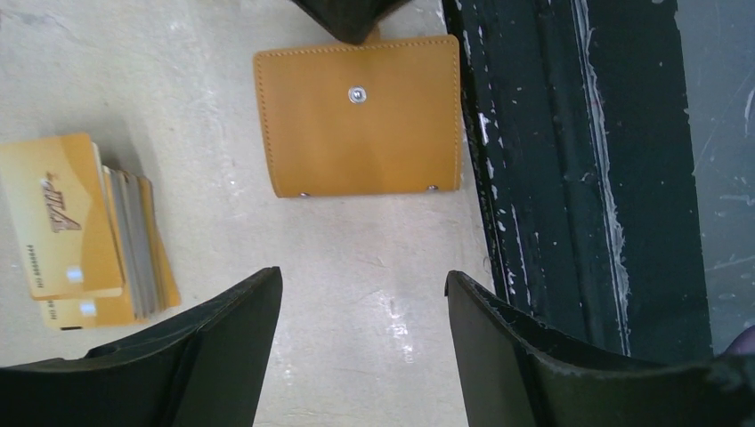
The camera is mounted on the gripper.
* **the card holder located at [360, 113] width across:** 10 centimetres.
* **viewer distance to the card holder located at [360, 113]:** 19 centimetres.
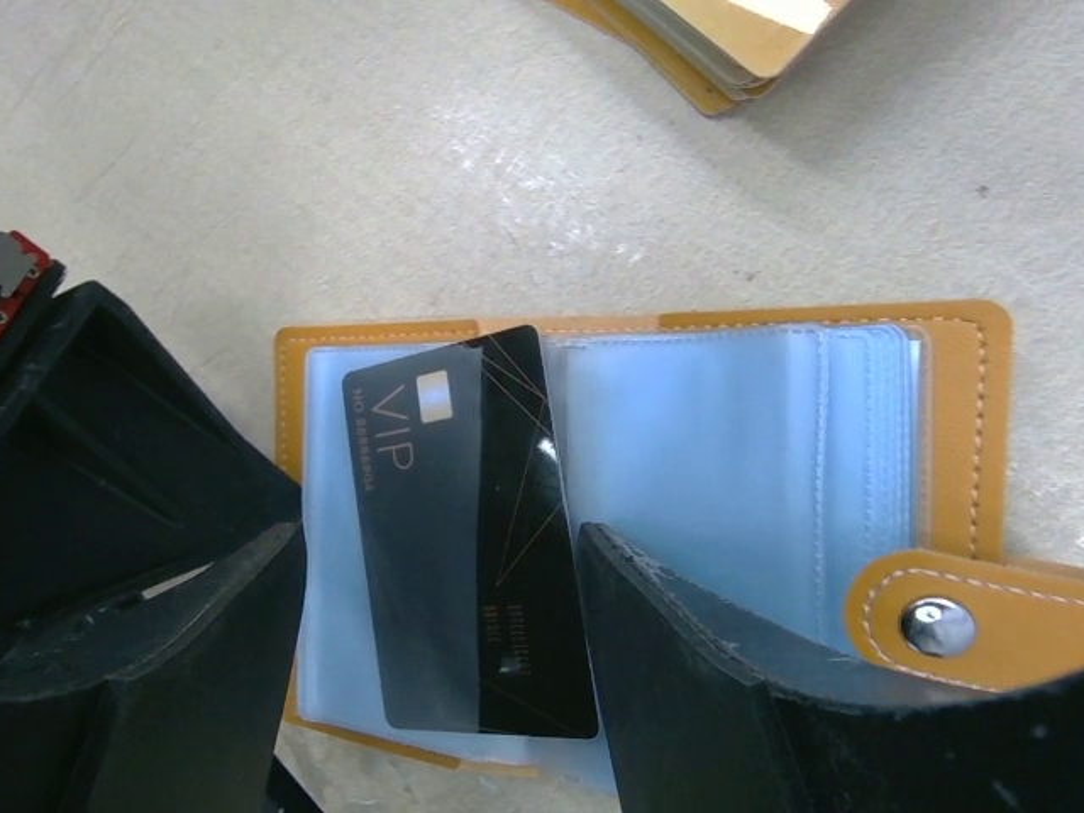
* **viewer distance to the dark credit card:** 16 centimetres.
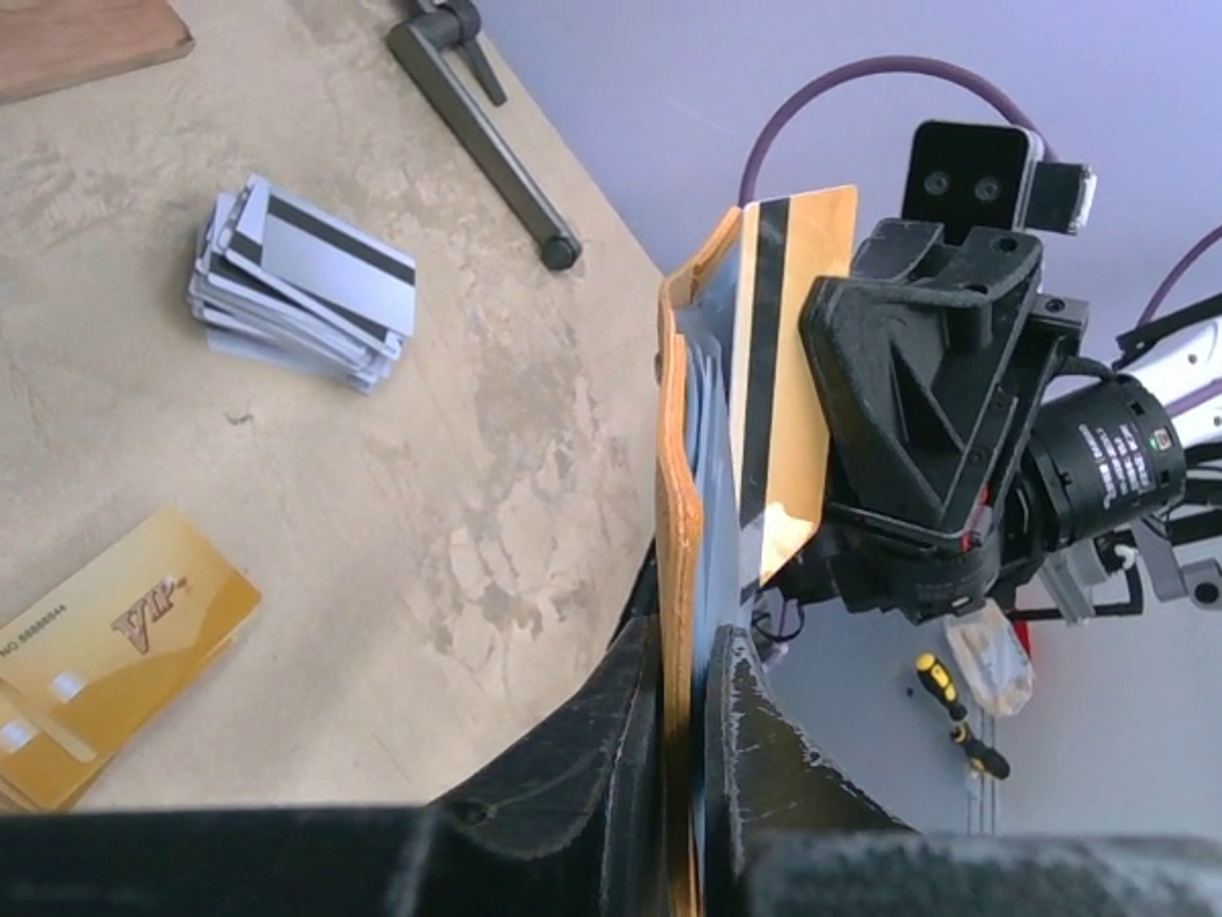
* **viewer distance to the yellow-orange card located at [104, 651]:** 32 centimetres.
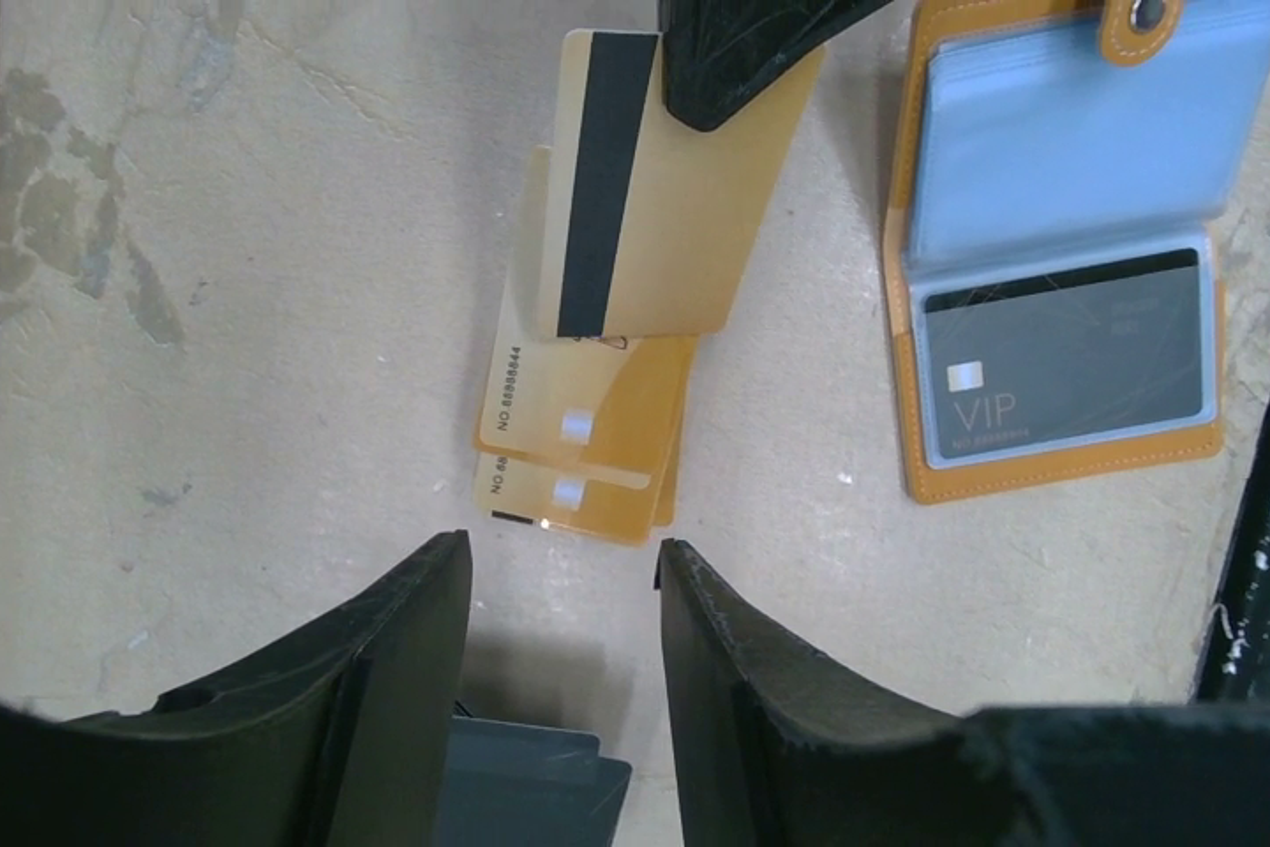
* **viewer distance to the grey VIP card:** 24 centimetres.
